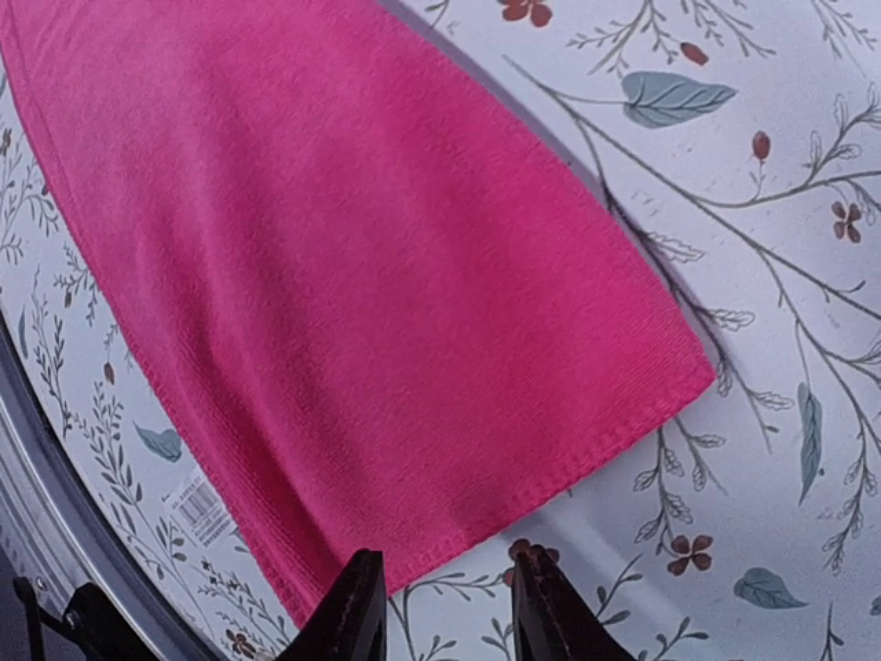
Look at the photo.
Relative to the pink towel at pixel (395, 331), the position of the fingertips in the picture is lower.
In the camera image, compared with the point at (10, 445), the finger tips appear lower.
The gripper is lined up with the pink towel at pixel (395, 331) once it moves 1.3 cm left and 3.5 cm up.
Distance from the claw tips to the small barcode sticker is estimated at 10.9 cm.
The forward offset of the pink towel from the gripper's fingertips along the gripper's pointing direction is 4.6 cm.
